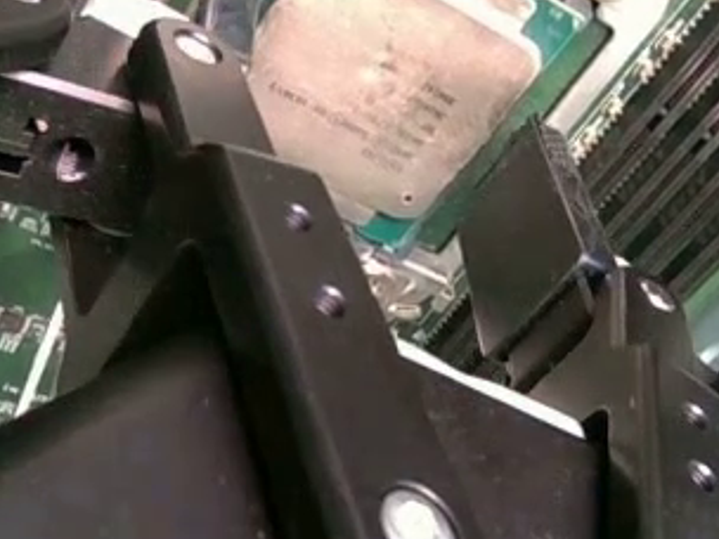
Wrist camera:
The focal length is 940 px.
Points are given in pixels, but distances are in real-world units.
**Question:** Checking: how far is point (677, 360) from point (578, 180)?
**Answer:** Around 3.6 centimeters.

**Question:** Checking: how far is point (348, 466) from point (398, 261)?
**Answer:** Around 11.1 centimeters.

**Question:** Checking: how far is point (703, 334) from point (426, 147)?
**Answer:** Around 7.9 centimeters.

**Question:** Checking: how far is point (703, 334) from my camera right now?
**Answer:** Around 19.7 centimeters.

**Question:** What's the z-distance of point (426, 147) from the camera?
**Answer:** Around 15.8 centimeters.

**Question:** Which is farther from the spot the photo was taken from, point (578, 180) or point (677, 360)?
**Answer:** Point (578, 180).

